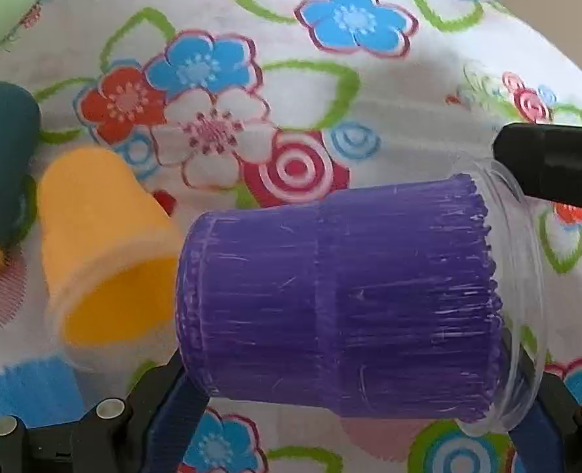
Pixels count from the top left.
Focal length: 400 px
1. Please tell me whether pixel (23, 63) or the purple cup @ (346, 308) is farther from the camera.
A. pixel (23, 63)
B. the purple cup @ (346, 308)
A.
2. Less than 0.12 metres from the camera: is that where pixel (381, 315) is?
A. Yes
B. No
A.
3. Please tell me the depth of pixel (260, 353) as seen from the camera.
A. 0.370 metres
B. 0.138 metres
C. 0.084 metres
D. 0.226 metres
C.
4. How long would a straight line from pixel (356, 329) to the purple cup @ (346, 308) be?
0.005 metres.
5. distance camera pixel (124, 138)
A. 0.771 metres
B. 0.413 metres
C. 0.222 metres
C.
